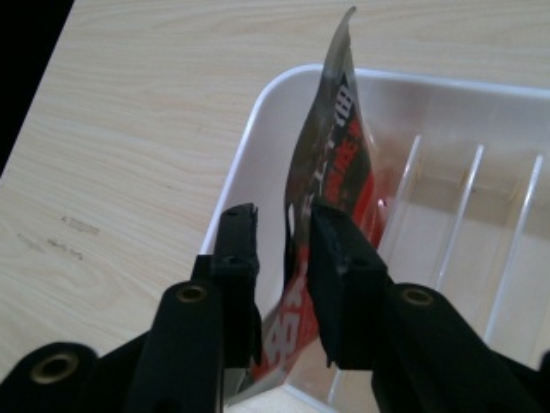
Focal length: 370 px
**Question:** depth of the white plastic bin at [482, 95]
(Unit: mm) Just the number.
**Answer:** 142

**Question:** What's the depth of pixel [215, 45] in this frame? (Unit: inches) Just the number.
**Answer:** 12.1

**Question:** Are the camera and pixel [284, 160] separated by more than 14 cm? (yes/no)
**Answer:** yes

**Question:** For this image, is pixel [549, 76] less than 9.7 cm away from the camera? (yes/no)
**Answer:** no

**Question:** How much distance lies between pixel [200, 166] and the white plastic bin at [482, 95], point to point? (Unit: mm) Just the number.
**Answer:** 196

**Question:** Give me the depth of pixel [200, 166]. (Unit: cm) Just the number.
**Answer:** 28.5

